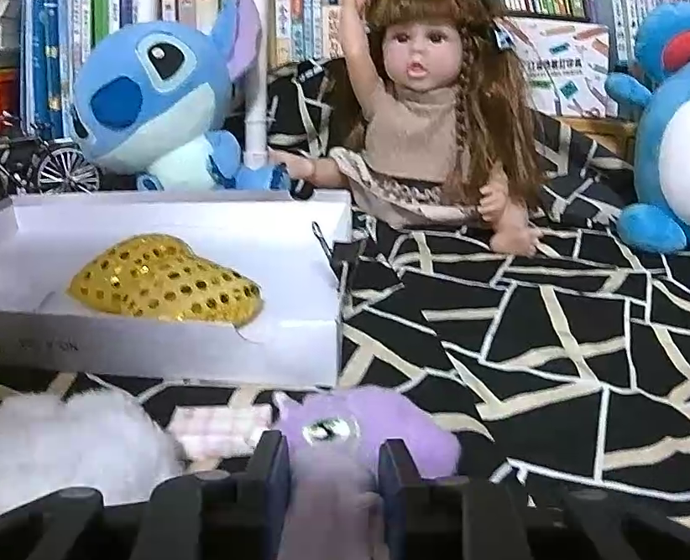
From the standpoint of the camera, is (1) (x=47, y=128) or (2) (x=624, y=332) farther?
(1) (x=47, y=128)

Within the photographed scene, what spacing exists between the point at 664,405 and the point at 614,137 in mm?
388

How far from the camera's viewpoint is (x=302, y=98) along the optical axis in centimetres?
59.1

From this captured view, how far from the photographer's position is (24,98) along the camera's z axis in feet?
1.894

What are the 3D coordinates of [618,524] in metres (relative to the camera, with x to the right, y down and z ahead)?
(0.041, 0.036, 0.082)

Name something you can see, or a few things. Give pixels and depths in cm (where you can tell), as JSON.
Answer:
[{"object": "shallow white box", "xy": [104, 343], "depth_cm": 29.2}, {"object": "purple plush toy", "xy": [357, 436]}]

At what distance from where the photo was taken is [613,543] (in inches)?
2.97

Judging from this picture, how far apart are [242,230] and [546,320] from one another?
24.4 centimetres

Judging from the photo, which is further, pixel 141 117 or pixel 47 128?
pixel 47 128

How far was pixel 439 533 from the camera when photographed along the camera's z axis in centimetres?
9.4

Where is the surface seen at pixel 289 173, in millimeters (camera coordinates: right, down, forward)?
(-45, -88, 507)

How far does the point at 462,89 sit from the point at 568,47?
0.556ft

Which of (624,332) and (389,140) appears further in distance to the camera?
(389,140)

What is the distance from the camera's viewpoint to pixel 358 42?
1.634ft

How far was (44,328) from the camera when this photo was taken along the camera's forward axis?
0.290m

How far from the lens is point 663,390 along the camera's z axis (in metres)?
0.298

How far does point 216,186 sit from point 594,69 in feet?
1.292

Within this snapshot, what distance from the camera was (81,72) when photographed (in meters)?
0.477
